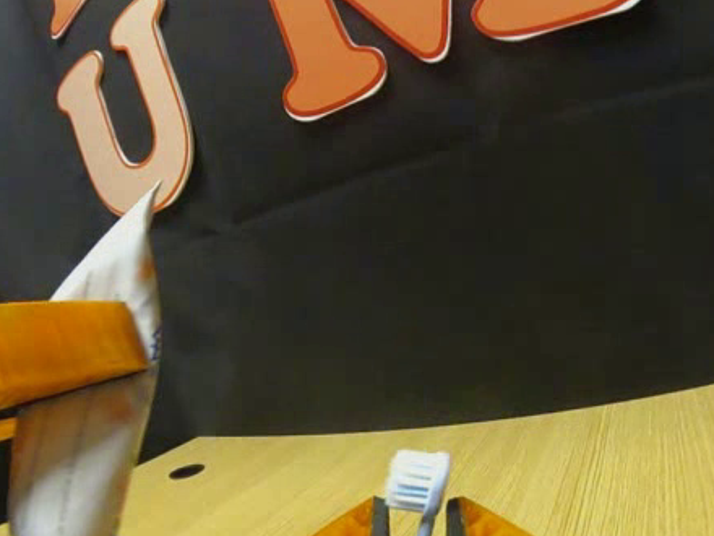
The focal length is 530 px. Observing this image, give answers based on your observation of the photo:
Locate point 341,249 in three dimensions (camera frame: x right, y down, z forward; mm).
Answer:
(-16, -22, 531)

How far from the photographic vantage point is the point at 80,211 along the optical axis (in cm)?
66.7

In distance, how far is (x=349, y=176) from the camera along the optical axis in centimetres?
49.5

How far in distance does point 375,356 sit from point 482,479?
0.21 meters

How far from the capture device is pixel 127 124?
619mm

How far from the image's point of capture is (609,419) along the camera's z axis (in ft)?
1.38

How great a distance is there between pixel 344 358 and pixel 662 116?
1.411 feet

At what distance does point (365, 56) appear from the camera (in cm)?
43.7

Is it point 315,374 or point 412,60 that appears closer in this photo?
point 412,60

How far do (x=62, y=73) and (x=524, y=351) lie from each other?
759mm

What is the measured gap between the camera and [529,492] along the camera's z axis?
34.9 cm

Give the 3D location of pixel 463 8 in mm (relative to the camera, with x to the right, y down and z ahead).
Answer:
(84, -248, 383)

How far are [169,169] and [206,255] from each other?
0.423 ft

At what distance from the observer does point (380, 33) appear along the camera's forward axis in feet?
1.39

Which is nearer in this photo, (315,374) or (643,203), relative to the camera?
(643,203)

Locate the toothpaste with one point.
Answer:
(75, 463)

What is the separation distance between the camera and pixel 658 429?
1.207ft

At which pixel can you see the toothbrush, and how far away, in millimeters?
(416, 494), 137 millimeters

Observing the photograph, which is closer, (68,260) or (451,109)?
(451,109)
